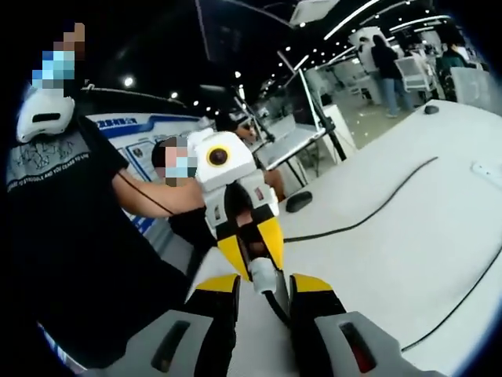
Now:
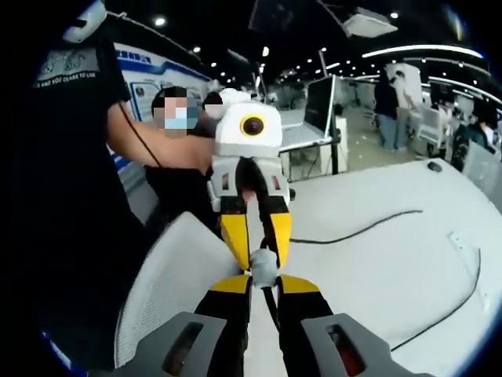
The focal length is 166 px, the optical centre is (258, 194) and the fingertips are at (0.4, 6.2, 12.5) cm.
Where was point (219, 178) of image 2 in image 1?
[212, 211]
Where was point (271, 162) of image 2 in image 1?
[251, 177]
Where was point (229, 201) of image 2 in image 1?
[223, 227]
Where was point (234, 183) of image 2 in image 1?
[223, 211]
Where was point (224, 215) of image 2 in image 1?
[219, 241]
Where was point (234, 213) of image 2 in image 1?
[228, 236]
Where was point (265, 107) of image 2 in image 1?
[223, 136]
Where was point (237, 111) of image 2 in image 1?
[202, 149]
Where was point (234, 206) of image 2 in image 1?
[228, 230]
